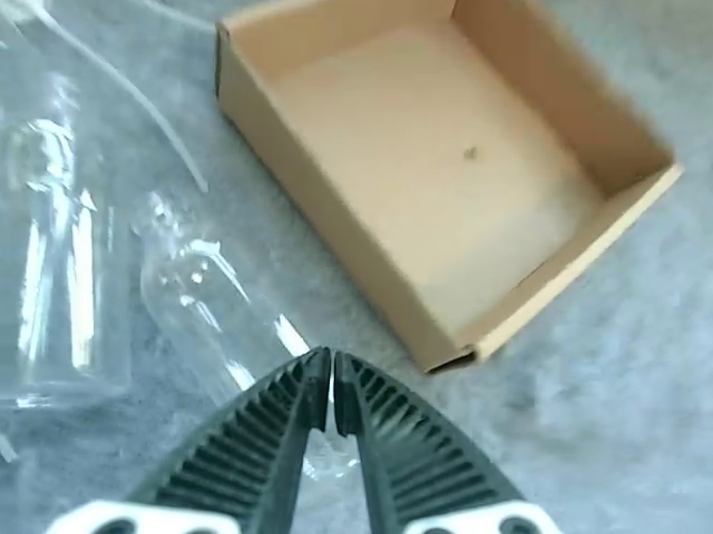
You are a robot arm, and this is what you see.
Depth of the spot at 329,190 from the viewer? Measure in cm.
about 17.8 cm

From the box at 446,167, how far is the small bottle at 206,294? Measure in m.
about 0.127 m

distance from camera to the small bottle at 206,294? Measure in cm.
about 18.8 cm

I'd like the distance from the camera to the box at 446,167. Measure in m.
about 0.243 m

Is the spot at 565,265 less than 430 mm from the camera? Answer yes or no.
yes

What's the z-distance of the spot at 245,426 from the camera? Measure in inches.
about 3.8 in

